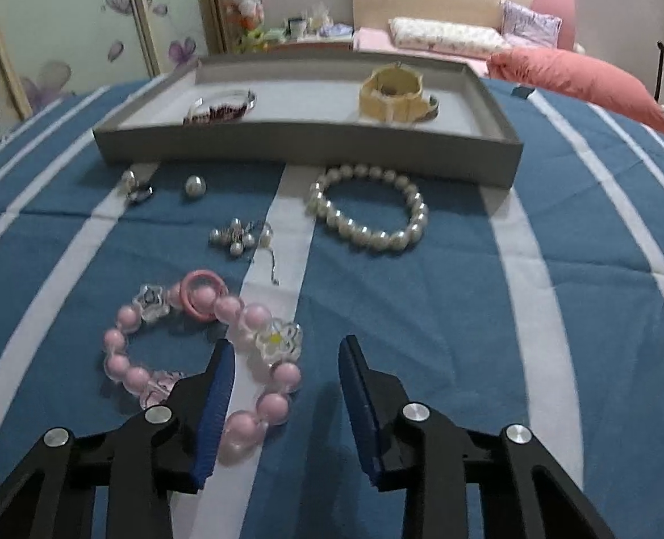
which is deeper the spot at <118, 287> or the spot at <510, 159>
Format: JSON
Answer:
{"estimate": "spot at <510, 159>"}
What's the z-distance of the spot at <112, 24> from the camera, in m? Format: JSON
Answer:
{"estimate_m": 0.945}
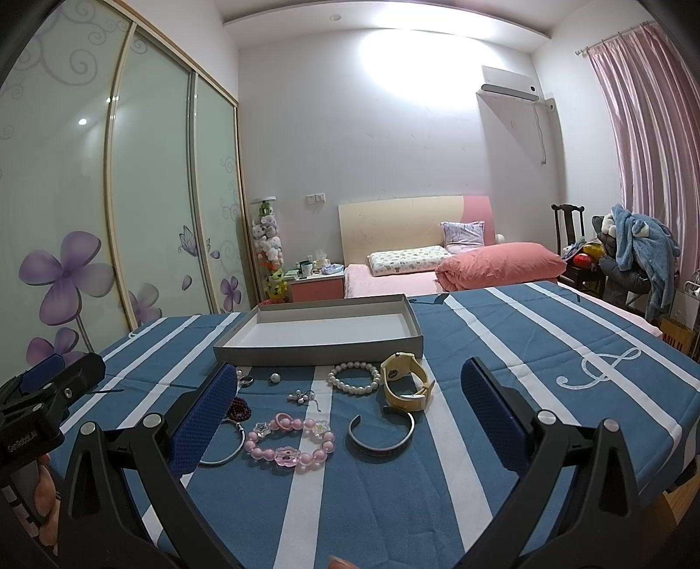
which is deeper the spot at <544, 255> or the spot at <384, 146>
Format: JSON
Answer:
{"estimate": "spot at <384, 146>"}
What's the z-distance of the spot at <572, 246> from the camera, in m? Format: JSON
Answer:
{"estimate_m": 1.840}
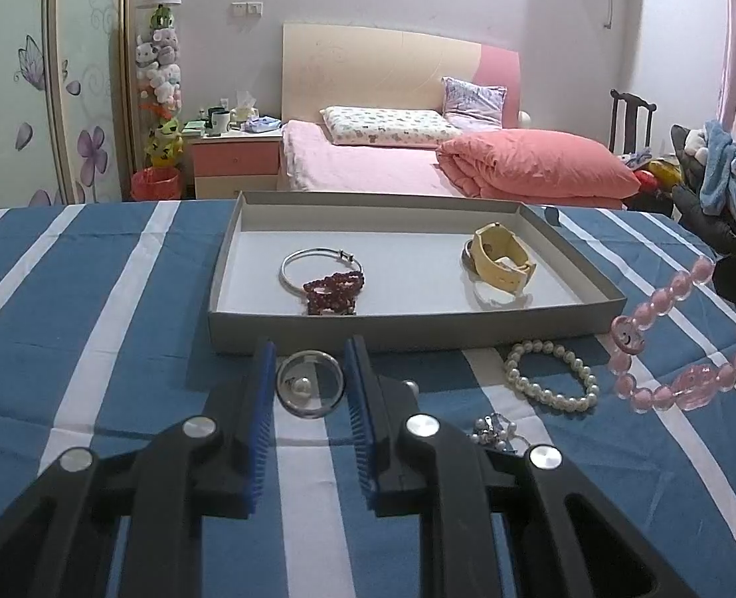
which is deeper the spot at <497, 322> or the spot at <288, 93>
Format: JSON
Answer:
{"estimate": "spot at <288, 93>"}
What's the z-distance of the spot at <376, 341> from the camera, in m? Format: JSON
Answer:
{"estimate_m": 0.261}
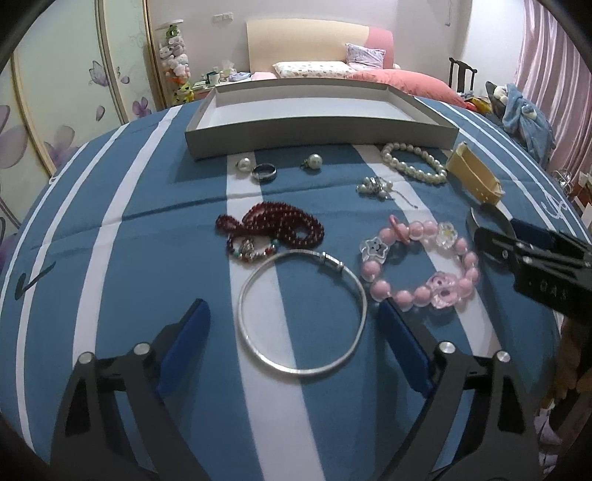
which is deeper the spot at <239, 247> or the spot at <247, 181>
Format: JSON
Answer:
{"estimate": "spot at <247, 181>"}
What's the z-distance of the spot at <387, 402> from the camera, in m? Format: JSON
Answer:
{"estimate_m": 0.085}
